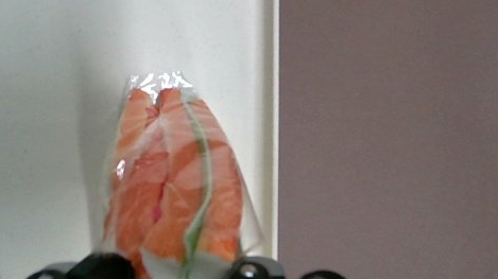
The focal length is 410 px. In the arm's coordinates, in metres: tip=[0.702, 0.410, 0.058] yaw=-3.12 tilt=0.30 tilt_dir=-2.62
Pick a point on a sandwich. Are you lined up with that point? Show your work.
Sandwich: pixel (176, 190)
Going straight down, the gripper lands at: (180, 235)
Gap right in the image ≈ -0.005 m
Gap up in the image ≈ 0.021 m
Image right, in the arm's axes = (cos(yaw), sin(yaw)) = (cos(-3.12), sin(-3.12)) = (-1.000, -0.022)
Image up, in the arm's axes = (-sin(yaw), cos(yaw)) = (0.022, -1.000)
Move = gap right × image right + gap up × image up = -0.005 × (-1.000, -0.022) + 0.021 × (0.022, -1.000) = (0.005, -0.021) m
New position = tip + move = (0.702, 0.410) + (0.005, -0.021) = (0.707, 0.389) m
Distance to move = √(0.005² + (-0.021)²) = 0.022 m
Lined up (within 0.02 m)? 0.022 ≥ 0.02, so no
